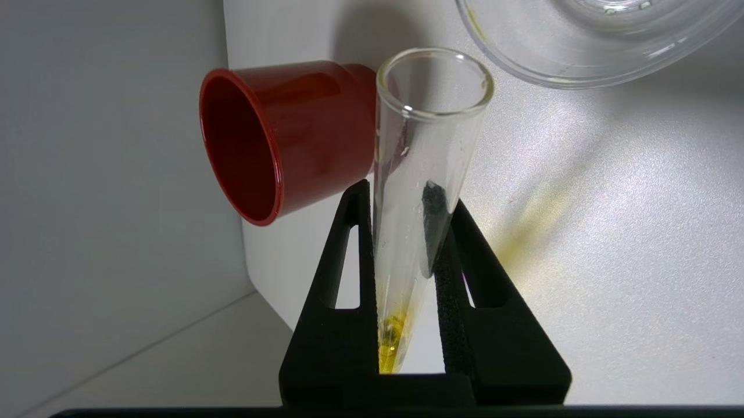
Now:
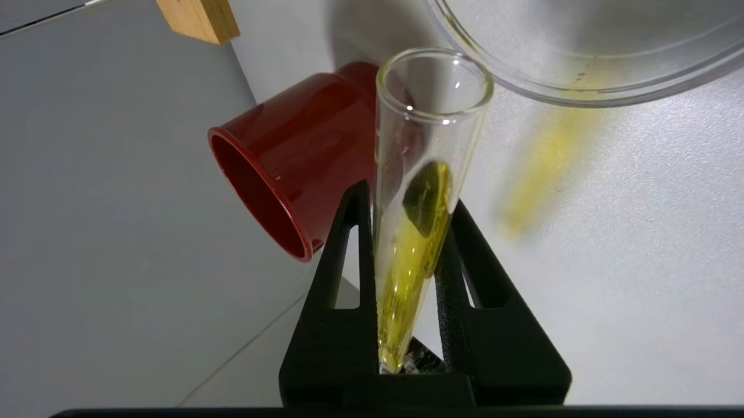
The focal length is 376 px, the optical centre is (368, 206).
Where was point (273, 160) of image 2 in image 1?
[274, 107]
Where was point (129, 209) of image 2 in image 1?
[61, 160]
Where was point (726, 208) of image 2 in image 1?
[643, 215]
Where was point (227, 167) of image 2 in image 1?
[208, 122]
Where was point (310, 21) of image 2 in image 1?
[318, 21]
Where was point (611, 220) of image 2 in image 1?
[553, 227]
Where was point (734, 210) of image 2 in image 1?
[648, 217]
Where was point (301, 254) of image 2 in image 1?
[263, 217]
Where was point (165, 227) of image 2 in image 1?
[94, 193]
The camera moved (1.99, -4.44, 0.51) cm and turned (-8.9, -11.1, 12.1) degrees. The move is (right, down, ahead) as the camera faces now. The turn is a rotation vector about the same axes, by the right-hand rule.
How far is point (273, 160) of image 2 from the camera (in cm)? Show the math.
Match in image 1: (274, 107)
Lens distortion: small
With the camera's turn undone = (274, 107) rotated by (8.9, 11.1, -12.1) degrees = (321, 61)
Parallax in y = 61 - 160 = -99 px
Pixels from centre = 61 - 206 = -145 px
Depth = (focal length × move down - pixels from centre × move ahead) / parallax = (376 × (-4.44) - (-145) × 0.51) / (-99) = (-1669.44 - (-73.95)) / (-99) = -1595.49 / (-99) = 16.1 cm
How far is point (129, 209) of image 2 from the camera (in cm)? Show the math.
Match in image 1: (61, 160)
Lens distortion: small
With the camera's turn undone = (61, 160) rotated by (8.9, 11.1, -12.1) degrees = (155, 161)
Parallax in y = 161 - 209 = -48 px
Pixels from centre = 161 - 206 = -45 px
Depth = (focal length × move down - pixels from centre × move ahead) / parallax = (376 × (-4.44) - (-45) × 0.51) / (-48) = (-1669.44 - (-22.95)) / (-48) = -1646.49 / (-48) = 34.3 cm
